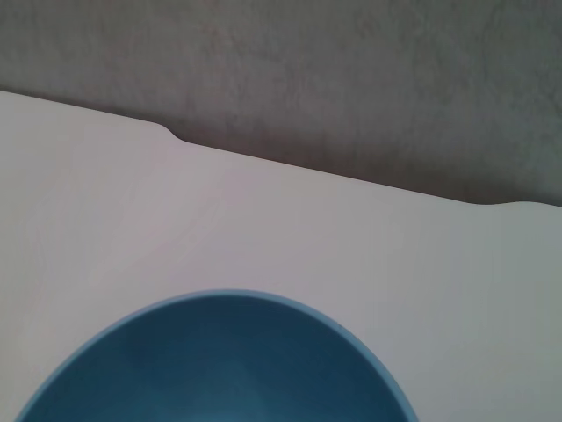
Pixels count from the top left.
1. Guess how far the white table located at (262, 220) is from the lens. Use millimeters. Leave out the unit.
481
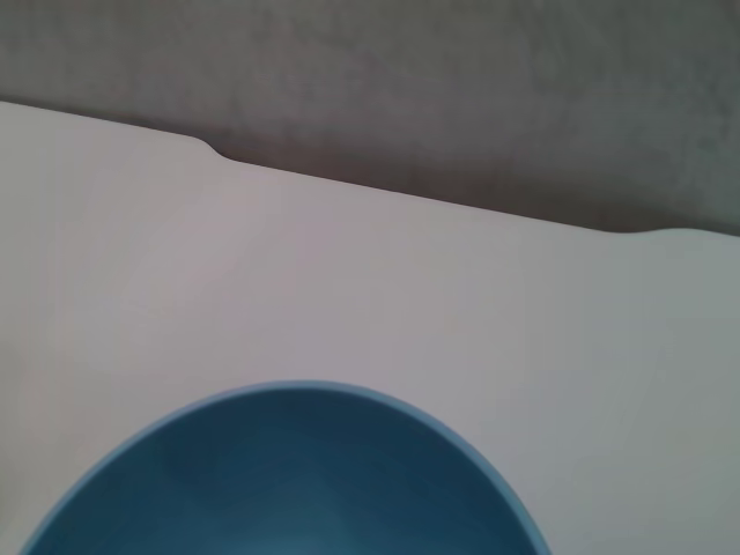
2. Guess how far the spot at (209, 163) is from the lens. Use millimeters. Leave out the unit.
591
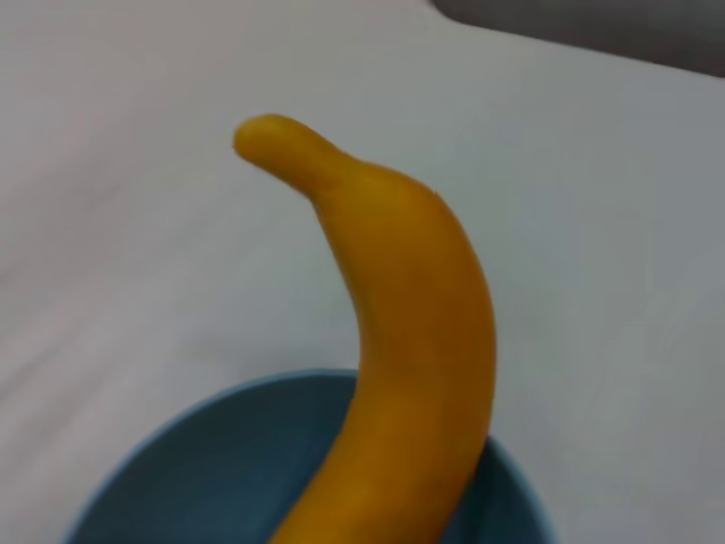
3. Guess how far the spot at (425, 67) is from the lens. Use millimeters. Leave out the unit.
490
